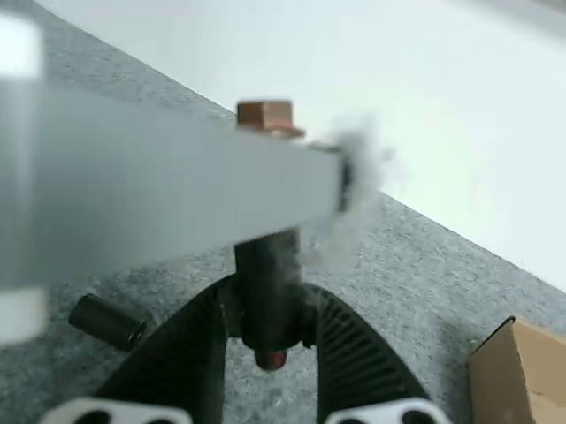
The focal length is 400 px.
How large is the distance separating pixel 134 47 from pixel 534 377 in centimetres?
54.3

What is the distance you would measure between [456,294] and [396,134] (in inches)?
6.88

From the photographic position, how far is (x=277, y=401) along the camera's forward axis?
0.676ft

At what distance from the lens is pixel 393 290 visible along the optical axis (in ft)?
1.046

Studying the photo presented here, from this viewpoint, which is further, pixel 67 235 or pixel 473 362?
pixel 473 362

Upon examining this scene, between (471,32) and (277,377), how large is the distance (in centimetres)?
33.5

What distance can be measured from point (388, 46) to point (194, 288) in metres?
0.298

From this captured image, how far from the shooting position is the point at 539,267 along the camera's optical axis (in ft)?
1.372

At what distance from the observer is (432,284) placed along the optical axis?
34.4 cm

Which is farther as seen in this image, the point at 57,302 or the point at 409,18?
the point at 409,18

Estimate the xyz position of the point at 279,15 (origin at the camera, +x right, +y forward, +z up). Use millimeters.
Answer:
(-14, 423, 209)

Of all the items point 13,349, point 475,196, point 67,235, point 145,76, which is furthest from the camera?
point 145,76

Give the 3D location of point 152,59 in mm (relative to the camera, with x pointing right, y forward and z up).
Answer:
(-178, 506, 194)

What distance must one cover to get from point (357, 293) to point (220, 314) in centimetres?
20.7

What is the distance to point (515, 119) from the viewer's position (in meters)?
0.373

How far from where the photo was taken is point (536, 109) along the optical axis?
0.363m

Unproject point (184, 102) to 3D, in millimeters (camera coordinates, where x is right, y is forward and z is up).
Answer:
(-125, 459, 126)

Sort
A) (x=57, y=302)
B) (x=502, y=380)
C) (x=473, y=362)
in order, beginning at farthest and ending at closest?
1. (x=473, y=362)
2. (x=502, y=380)
3. (x=57, y=302)

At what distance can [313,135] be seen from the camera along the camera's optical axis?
18.17 inches

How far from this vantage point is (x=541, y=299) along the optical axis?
1.280ft

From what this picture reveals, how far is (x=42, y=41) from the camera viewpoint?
1.506ft

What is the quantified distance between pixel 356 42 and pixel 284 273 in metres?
0.355

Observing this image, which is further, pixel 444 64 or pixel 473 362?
pixel 444 64
